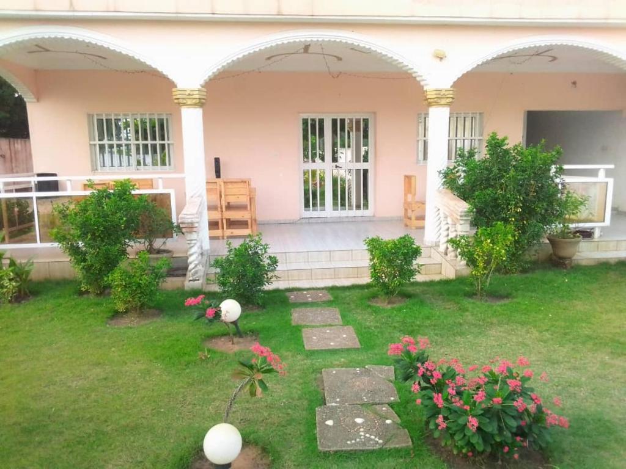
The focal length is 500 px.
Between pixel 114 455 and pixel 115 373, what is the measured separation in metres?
1.37

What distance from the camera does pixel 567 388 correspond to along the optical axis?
14.3 ft

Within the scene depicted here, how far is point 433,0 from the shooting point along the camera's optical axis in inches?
300

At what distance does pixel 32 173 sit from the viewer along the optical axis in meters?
9.99

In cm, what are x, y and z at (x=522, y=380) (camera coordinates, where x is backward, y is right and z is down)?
(-331, 138, 96)

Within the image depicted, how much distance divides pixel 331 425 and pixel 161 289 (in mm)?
4169

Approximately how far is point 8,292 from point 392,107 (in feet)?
26.0

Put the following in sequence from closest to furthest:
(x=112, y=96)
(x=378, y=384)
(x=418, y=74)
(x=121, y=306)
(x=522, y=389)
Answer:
(x=522, y=389) → (x=378, y=384) → (x=121, y=306) → (x=418, y=74) → (x=112, y=96)

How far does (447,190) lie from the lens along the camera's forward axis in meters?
8.09

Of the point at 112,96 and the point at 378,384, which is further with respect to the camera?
the point at 112,96

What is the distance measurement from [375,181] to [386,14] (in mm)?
4083

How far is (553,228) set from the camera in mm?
7879

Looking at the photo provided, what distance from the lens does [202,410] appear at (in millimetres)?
4094

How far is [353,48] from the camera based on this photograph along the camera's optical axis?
850 cm

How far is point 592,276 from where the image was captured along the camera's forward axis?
25.3ft

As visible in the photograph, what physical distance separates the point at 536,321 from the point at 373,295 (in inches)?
82.0

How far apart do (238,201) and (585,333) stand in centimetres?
584

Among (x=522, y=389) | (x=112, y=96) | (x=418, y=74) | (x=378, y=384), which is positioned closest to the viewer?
(x=522, y=389)

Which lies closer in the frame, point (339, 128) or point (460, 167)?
point (460, 167)

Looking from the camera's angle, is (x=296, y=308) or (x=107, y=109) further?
(x=107, y=109)

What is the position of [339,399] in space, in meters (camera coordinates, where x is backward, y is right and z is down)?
(-4.20, 0.22, 1.37)

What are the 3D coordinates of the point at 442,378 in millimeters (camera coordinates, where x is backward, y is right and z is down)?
(-3455, 888, 988)

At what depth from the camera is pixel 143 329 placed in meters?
5.89
